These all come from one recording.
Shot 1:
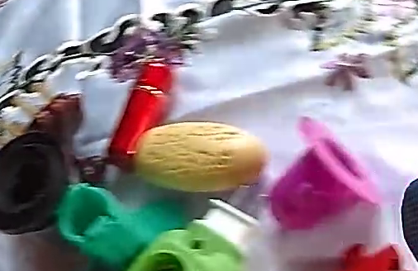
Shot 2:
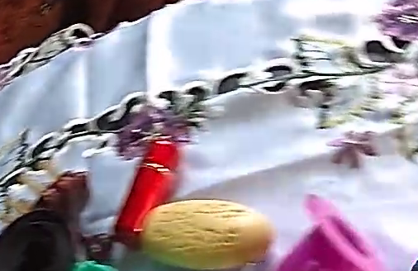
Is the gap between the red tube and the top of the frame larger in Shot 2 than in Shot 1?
yes
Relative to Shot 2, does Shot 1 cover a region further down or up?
down
